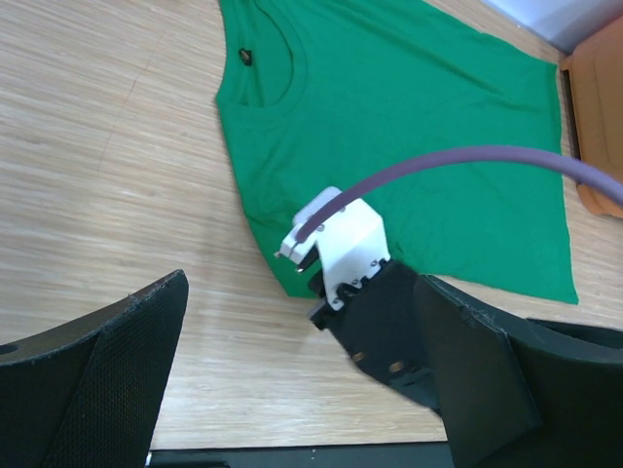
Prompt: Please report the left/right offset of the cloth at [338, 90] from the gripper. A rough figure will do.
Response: 4 centimeters right

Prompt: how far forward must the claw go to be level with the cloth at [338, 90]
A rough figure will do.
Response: approx. 36 centimeters

